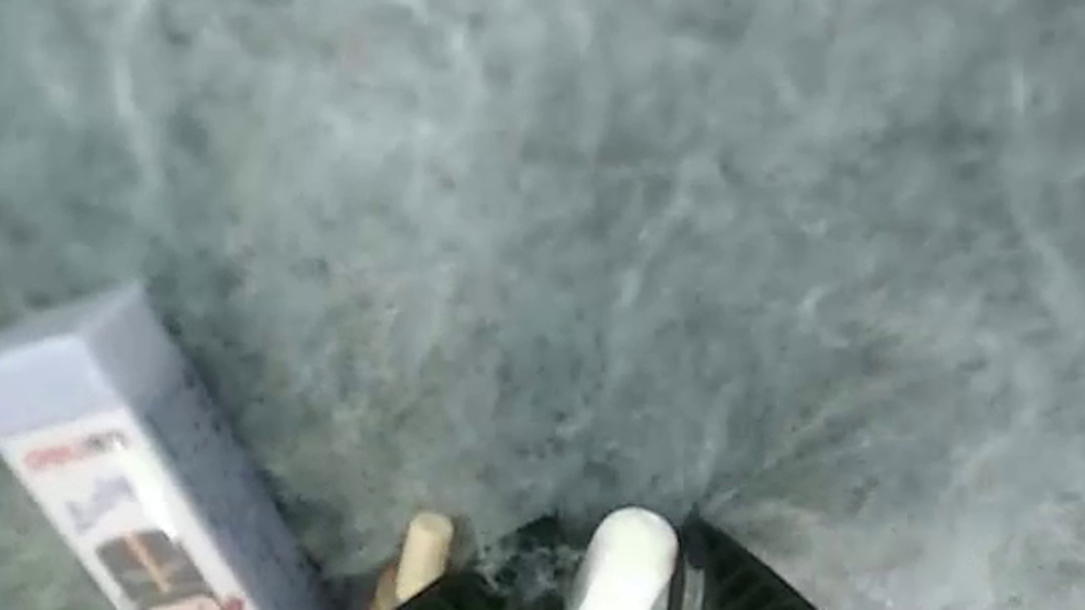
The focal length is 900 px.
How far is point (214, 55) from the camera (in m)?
0.10
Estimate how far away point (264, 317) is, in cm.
11.6
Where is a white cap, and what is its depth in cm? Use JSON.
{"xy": [630, 557], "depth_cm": 11.9}
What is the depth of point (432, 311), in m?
0.12
